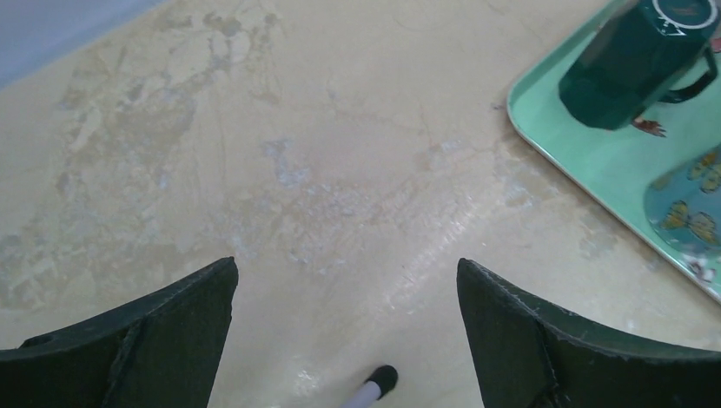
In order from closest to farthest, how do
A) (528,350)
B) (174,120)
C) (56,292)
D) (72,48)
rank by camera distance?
(528,350) < (56,292) < (174,120) < (72,48)

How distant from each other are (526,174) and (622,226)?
97 mm

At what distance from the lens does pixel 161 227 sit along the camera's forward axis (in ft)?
1.13

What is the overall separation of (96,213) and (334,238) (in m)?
0.23

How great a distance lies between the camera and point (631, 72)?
305 millimetres

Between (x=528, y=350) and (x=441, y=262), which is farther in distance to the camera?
(x=441, y=262)

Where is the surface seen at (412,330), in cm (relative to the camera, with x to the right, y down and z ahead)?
(4.3, 10.6, 31.1)

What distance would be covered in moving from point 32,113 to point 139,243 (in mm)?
198

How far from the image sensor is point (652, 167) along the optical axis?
354mm

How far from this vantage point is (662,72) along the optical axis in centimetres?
29.5

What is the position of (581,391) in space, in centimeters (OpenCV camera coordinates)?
(3.9, 3.3, 6.4)

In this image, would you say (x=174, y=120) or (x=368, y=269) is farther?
(x=174, y=120)

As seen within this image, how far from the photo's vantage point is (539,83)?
0.39 m

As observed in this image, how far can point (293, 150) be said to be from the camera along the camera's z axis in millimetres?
371

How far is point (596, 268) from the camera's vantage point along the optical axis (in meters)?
0.33

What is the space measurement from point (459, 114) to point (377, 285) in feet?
0.64

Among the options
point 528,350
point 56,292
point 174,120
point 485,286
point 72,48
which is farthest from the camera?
point 72,48

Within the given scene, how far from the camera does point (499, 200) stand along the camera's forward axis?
34.9 cm

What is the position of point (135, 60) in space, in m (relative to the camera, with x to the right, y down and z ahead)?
(-0.249, -0.159, 0.413)

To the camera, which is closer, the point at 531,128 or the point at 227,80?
the point at 531,128

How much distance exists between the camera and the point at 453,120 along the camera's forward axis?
38.0cm

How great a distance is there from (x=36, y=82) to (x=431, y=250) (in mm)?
453

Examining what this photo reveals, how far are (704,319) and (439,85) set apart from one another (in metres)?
0.32
